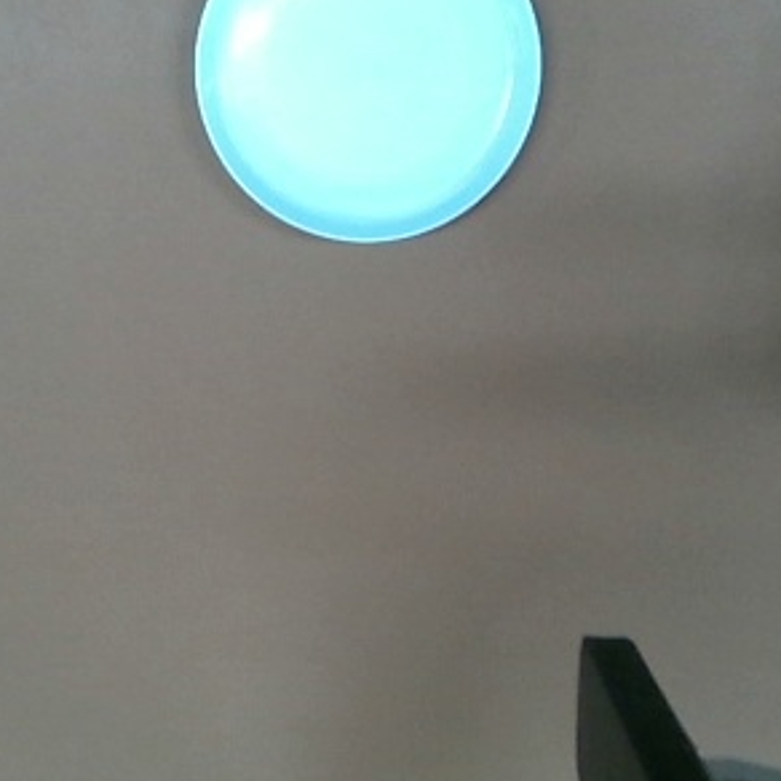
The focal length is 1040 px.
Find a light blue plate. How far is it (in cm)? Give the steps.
Location: (367, 30)
Opposite edges: (199, 66), (538, 66)
Apparent size = 538 - 199 = 339 px
Physical size ~ 18.3 cm
Distance from the camera = focal length * physical size / apparent size = 1040 * 18.3 / 339 = 56.1 cm
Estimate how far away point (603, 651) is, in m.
0.151
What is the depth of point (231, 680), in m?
0.648
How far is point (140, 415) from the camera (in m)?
0.614
